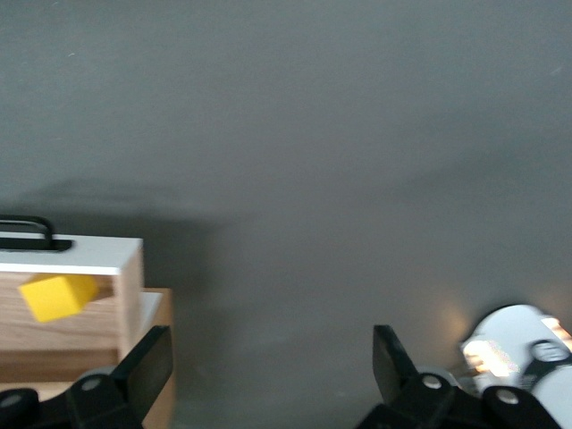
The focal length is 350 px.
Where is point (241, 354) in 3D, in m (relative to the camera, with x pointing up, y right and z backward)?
(-0.258, -0.087, -0.642)

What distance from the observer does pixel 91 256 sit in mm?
376

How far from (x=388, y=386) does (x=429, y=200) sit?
0.500m

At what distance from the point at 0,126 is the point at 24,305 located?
238mm

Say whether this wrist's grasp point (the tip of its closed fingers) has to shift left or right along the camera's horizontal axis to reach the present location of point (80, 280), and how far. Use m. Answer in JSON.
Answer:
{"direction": "left", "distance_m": 0.233}

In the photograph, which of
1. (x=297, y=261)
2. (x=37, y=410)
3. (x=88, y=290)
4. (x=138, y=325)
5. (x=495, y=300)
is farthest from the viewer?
(x=495, y=300)

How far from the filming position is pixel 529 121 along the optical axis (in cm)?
54.5

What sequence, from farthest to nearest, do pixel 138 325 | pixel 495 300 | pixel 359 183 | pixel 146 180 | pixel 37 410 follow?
pixel 495 300, pixel 359 183, pixel 146 180, pixel 138 325, pixel 37 410

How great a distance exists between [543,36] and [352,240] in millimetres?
411

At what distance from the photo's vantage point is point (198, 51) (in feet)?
1.480

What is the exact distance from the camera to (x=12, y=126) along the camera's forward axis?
45.6 cm

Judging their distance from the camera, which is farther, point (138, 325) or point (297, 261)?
point (297, 261)

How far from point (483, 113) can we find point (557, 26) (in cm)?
14.8

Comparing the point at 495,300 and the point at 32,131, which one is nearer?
the point at 32,131

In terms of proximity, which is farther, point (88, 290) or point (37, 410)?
point (88, 290)

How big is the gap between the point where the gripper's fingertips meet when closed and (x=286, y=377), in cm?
57.6

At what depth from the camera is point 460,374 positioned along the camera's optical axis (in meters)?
0.737

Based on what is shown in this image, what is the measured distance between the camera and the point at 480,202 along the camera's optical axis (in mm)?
589

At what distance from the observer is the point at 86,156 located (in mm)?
482

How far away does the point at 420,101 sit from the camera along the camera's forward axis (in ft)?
1.679

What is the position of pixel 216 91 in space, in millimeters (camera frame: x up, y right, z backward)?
(170, -98, -472)

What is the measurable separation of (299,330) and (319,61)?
45.6 cm

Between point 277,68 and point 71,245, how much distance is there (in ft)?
1.112

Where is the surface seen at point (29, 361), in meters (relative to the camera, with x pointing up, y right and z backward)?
(-0.197, -0.349, -0.463)

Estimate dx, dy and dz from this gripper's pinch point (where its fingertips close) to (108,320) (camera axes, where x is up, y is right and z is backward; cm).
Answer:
(-7.7, -22.4, -28.5)

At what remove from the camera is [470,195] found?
22.87 inches

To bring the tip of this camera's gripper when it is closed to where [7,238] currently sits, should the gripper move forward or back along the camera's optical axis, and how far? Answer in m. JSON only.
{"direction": "forward", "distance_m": 0.217}
